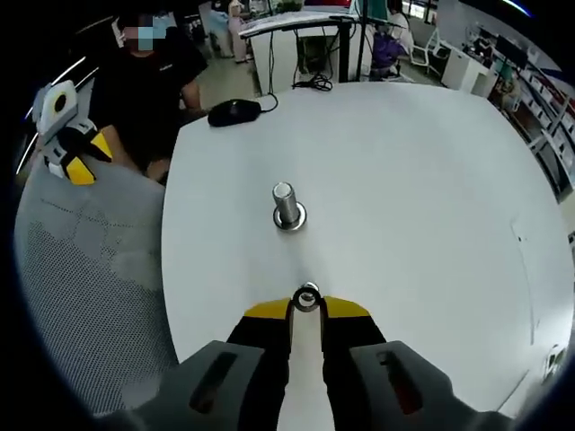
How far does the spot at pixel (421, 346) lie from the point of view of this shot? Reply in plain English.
The depth of the spot at pixel (421, 346) is 14.1 centimeters.
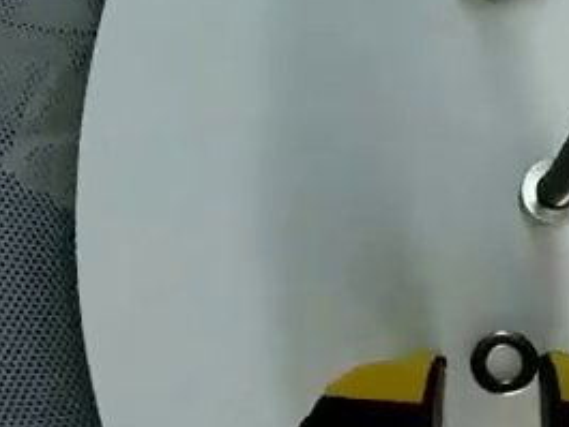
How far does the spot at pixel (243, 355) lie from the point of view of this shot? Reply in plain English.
The depth of the spot at pixel (243, 355) is 15.5 centimeters.
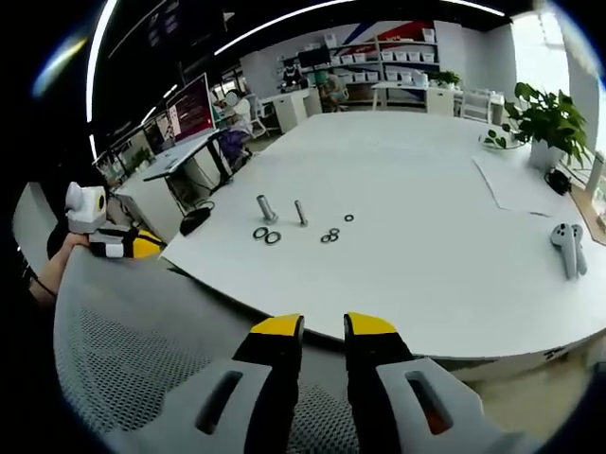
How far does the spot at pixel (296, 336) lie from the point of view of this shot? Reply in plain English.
The depth of the spot at pixel (296, 336) is 8.3 centimeters.
